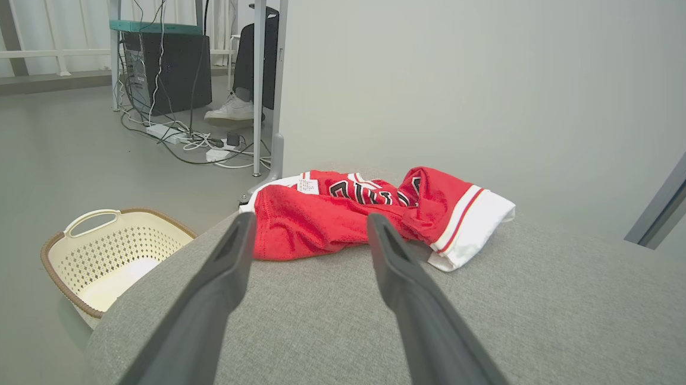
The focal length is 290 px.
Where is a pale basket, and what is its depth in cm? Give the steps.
Location: (97, 259)
Edge pixels: (62, 292), (153, 210)
Span in pixels = √((153 − 62)² + (292 − 210)²) = 122 px
Actual span ≈ 26.2 cm
Depth = focal length × actual span ÷ span in pixels = 290 × 26.2 ÷ 122 = 62.3 cm
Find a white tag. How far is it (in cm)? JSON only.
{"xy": [306, 184], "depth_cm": 36.5}
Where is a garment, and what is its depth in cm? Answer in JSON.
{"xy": [447, 214], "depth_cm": 29.3}
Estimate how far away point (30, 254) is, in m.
0.793
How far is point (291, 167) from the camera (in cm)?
105.7
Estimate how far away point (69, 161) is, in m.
1.278
